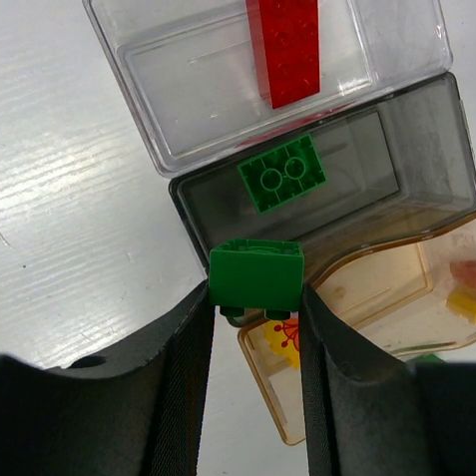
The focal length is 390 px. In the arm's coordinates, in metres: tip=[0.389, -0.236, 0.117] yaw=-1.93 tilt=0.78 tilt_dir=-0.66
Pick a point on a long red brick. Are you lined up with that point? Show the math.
Long red brick: pixel (283, 50)
Going straight down, the gripper lands at: (256, 288)
Gap right in the picture ≈ 0.030 m
Gap up in the picture ≈ 0.108 m
Picture right, in the arm's axes = (cos(yaw), sin(yaw)) = (cos(-1.93), sin(-1.93)) = (-0.352, -0.936)
Picture up, in the arm's axes = (-sin(yaw), cos(yaw)) = (0.936, -0.352)
Move = gap right × picture right + gap up × picture up = 0.030 × (-0.352, -0.936) + 0.108 × (0.936, -0.352) = (0.091, -0.066) m
Target = tip + move = (0.389, -0.236) + (0.091, -0.066) = (0.480, -0.302) m
Distance to move = √(0.091² + (-0.066)²) = 0.112 m
Lined up (within 0.02 m)? 0.112 ≥ 0.02, so no
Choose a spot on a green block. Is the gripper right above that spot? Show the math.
Green block: pixel (256, 277)
Going straight down, the gripper lands at: (256, 288)
Gap right in the picture ≈ -0.003 m
Gap up in the picture ≈ 0.007 m
Picture right, in the arm's axes = (cos(yaw), sin(yaw)) = (cos(-1.93), sin(-1.93)) = (-0.352, -0.936)
Picture up, in the arm's axes = (-sin(yaw), cos(yaw)) = (0.936, -0.352)
Move = gap right × picture right + gap up × picture up = -0.003 × (-0.352, -0.936) + 0.007 × (0.936, -0.352) = (0.008, 0.000) m
Target = tip + move = (0.389, -0.236) + (0.008, 0.000) = (0.397, -0.236) m
Distance to move = √(0.008² + 0.000²) = 0.008 m
Lined up (within 0.02 m)? 0.008 < 0.02, so yes
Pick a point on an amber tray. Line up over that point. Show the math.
Amber tray: pixel (393, 289)
Going straight down, the gripper lands at: (256, 288)
Gap right in the picture ≈ 0.134 m
Gap up in the picture ≈ -0.038 m
Picture right, in the arm's axes = (cos(yaw), sin(yaw)) = (cos(-1.93), sin(-1.93)) = (-0.352, -0.936)
Picture up, in the arm's axes = (-sin(yaw), cos(yaw)) = (0.936, -0.352)
Move = gap right × picture right + gap up × picture up = 0.134 × (-0.352, -0.936) + (-0.038) × (0.936, -0.352) = (-0.083, -0.112) m
Target = tip + move = (0.389, -0.236) + (-0.083, -0.112) = (0.306, -0.348) m
Distance to move = √((-0.083)² + (-0.112)²) = 0.139 m
Lined up already (within 0.02 m)? 0.139 ≥ 0.02, so no
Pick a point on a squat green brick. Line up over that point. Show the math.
Squat green brick: pixel (284, 177)
Going straight down, the gripper lands at: (256, 288)
Gap right in the picture ≈ 0.037 m
Gap up in the picture ≈ 0.043 m
Picture right, in the arm's axes = (cos(yaw), sin(yaw)) = (cos(-1.93), sin(-1.93)) = (-0.352, -0.936)
Picture up, in the arm's axes = (-sin(yaw), cos(yaw)) = (0.936, -0.352)
Move = gap right × picture right + gap up × picture up = 0.037 × (-0.352, -0.936) + 0.043 × (0.936, -0.352) = (0.027, -0.050) m
Target = tip + move = (0.389, -0.236) + (0.027, -0.050) = (0.416, -0.286) m
Distance to move = √(0.027² + (-0.050)²) = 0.057 m
Lined up already (within 0.02 m)? 0.057 ≥ 0.02, so no
